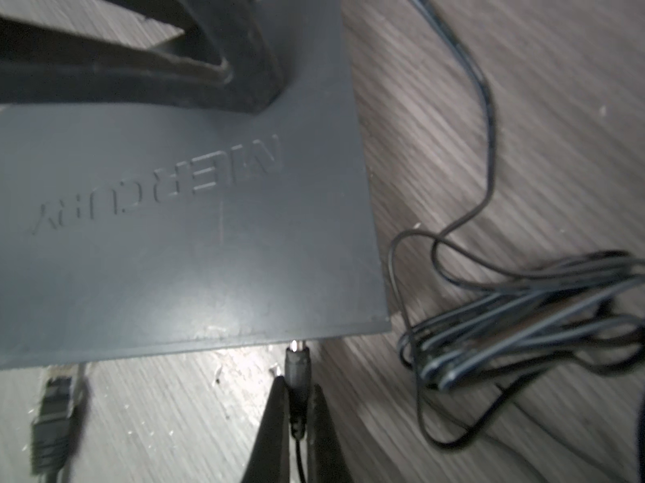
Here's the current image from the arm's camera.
Could you estimate how far the switch near x=150, y=230 is from the camera? No need to be exact.
Answer: 96 millimeters.
How far does the switch near x=150, y=230 sit from the plug near x=297, y=367? No need to be exact.
Answer: 69 millimeters.
Let me know whether the spot at pixel x=388, y=456 is farther from the camera than 60 millimeters.
Answer: Yes.
Need depth of the spot at pixel x=8, y=270 from the camera. No need to be exact.
Answer: 110 millimeters.
Find the distance between the spot at pixel x=415, y=458 and the camera. No need to be exact.
Answer: 89 millimeters.
Need to know the nearer one: the spot at pixel x=69, y=229 or the spot at pixel x=315, y=192.
Answer: The spot at pixel x=315, y=192.
distance the spot at pixel x=388, y=456 and the spot at pixel x=390, y=22
No need to be exact.
Answer: 145 millimeters.
